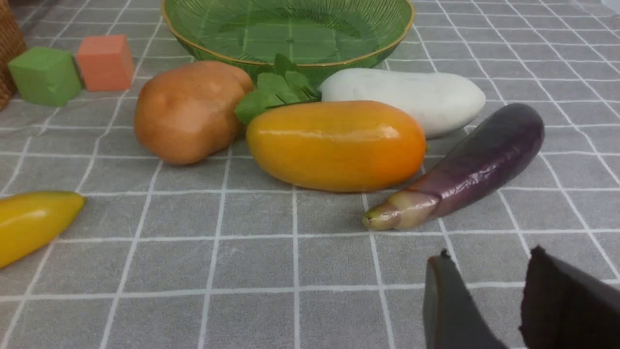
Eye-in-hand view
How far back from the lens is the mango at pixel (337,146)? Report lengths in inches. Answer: 10.5 inches
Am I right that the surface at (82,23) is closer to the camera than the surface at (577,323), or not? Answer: no
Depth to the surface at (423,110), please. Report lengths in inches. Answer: 12.4 inches
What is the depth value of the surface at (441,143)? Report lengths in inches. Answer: 13.3 inches
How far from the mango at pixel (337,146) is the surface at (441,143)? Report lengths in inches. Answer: 4.3 inches
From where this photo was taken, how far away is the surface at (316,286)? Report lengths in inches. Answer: 9.8 inches
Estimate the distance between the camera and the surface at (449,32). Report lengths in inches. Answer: 20.0 inches
